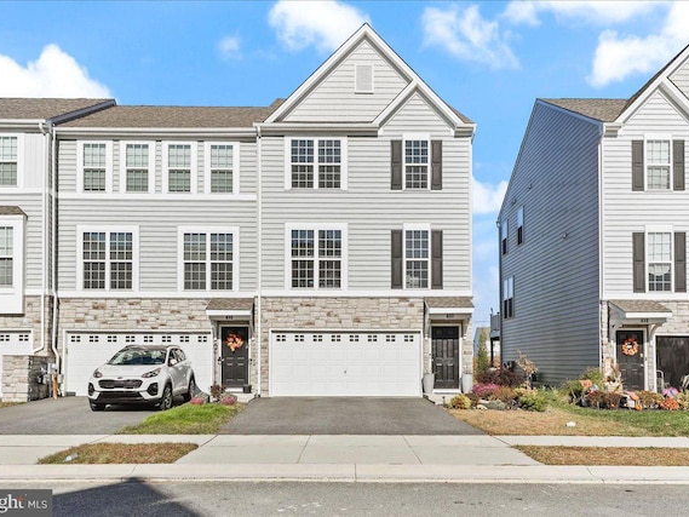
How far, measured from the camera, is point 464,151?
24.9 metres

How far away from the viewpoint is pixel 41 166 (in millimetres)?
24843

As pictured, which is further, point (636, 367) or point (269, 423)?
point (636, 367)

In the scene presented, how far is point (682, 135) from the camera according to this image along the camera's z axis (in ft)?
80.4

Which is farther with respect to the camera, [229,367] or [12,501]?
[229,367]

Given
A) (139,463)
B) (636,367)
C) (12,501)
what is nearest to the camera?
(12,501)

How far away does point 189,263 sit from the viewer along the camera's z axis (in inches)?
996

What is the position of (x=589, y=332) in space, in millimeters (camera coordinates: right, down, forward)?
(8243, 2489, 25205)

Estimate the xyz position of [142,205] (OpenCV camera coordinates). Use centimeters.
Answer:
(-679, -179, 2534)

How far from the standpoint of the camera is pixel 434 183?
979 inches

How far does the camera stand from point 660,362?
24.4 m

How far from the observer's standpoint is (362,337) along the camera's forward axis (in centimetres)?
2484

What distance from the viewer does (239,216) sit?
83.1 feet

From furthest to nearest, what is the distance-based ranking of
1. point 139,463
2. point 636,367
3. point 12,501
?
point 636,367
point 139,463
point 12,501

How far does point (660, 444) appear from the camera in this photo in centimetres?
1410

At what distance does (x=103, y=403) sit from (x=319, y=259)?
8233 millimetres

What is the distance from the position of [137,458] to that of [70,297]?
14.0m

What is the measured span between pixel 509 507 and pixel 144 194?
748 inches

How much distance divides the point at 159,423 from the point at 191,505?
306 inches

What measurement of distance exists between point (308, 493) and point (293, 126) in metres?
16.5

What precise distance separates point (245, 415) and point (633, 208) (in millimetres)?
14295

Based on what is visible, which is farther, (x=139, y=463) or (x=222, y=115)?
(x=222, y=115)

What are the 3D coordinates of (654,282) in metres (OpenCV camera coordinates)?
(10.07, 0.79, 24.25)
